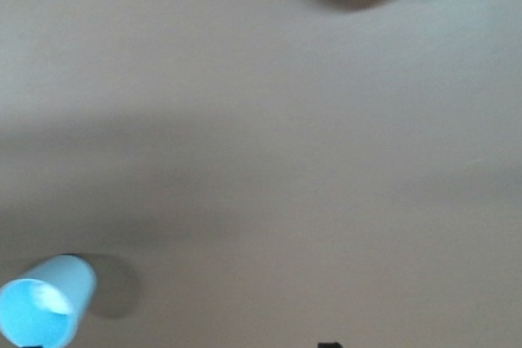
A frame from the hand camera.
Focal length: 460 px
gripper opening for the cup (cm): 10.5
